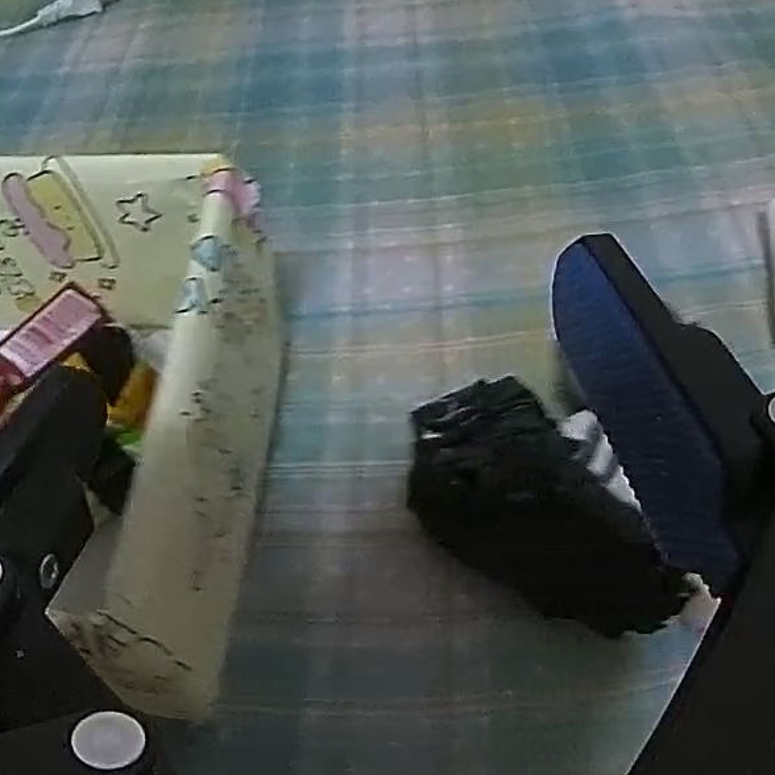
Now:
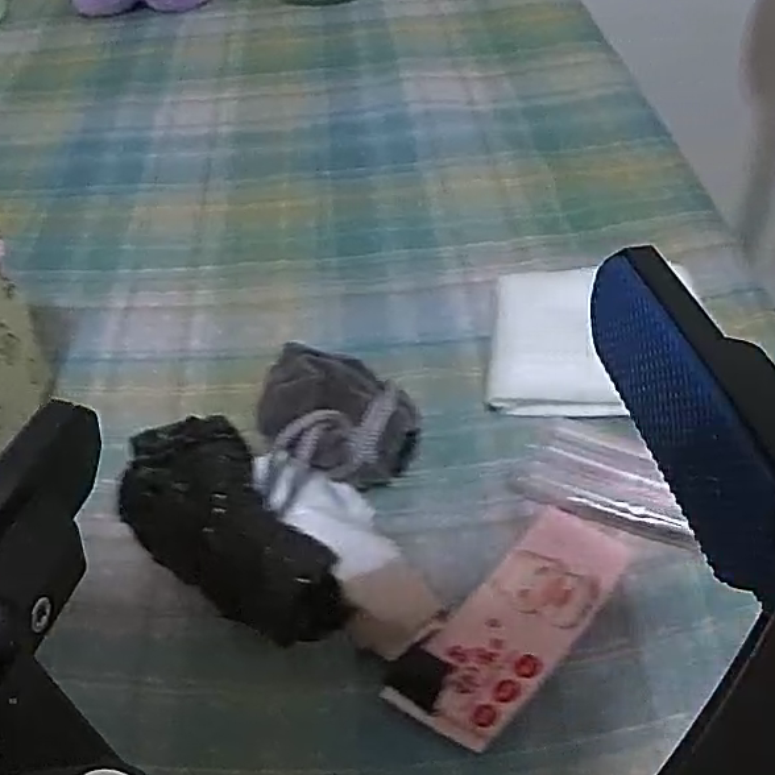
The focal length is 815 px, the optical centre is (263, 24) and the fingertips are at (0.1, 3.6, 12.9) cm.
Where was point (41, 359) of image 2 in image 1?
[280, 320]
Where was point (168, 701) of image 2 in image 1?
[481, 719]
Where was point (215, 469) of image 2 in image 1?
[529, 445]
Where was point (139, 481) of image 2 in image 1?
[439, 467]
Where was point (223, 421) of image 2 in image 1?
[513, 382]
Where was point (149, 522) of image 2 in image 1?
[451, 514]
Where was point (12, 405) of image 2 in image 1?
[268, 386]
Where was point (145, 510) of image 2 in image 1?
[451, 502]
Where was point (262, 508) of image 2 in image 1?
[598, 486]
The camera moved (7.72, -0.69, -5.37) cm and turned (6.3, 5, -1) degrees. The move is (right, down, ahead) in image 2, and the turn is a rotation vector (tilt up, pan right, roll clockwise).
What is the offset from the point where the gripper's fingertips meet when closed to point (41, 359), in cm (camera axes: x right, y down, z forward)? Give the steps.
Match in image 1: (280, 320)
Lens distortion: too large to triangulate
Depth by eye ≈ 32.8 cm
Right of the camera ≈ -9.8 cm
Down from the camera ≈ 14.7 cm
From the fingertips = (right, down, depth) - fingertips = (-9.8, 14.7, 32.8) - (0.1, 3.6, 12.9) = (-9.9, 11.1, 19.9) cm
Between the fingers? no
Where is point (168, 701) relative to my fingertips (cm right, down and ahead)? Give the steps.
Match in image 1: (481, 719)
Lens distortion: too large to triangulate
Depth by eye ≈ 19.8 cm
Right of the camera ≈ -3.1 cm
Down from the camera ≈ 22.4 cm
From the fingertips = (right, down, depth) - fingertips = (-3.1, 22.4, 19.8) - (0.1, 3.6, 12.9) = (-3.2, 18.8, 6.9) cm
Between the fingers? no
